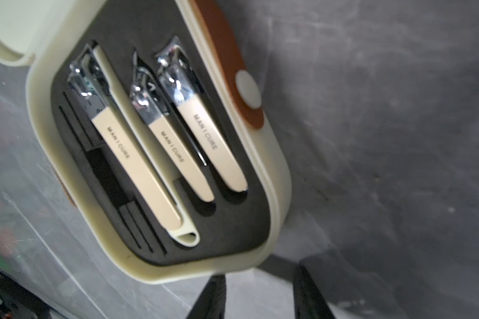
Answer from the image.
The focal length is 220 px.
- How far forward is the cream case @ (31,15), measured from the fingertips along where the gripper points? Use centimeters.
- 3.8 cm
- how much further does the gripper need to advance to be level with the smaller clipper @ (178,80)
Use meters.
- 0.009 m
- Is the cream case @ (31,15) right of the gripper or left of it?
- Left
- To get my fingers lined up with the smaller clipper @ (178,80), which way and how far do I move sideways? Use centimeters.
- Left 2.3 cm
